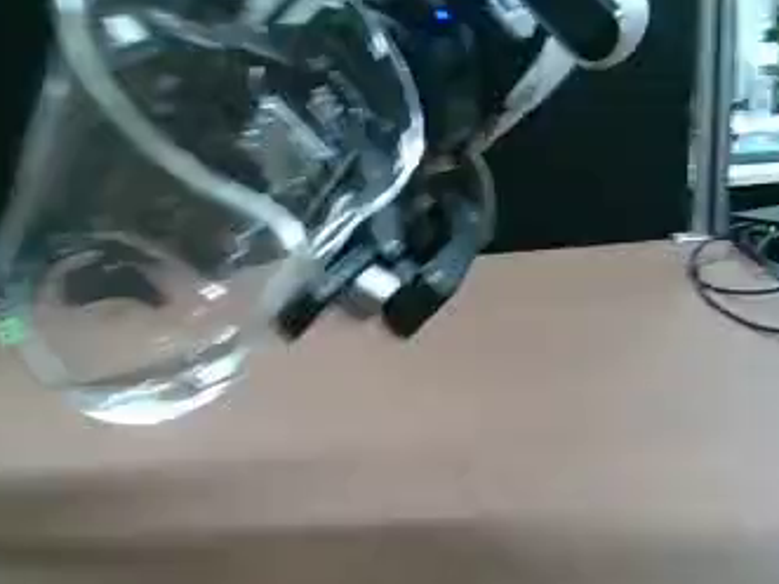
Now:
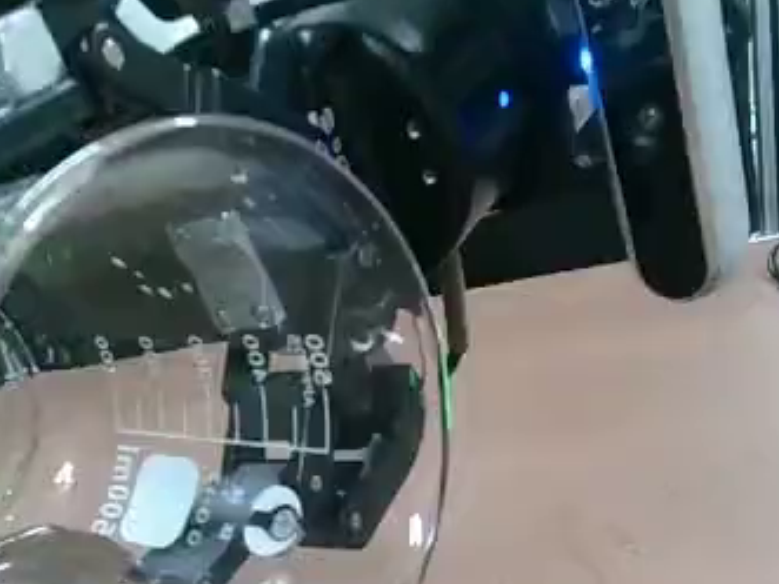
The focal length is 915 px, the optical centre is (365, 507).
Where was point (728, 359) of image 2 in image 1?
[635, 343]
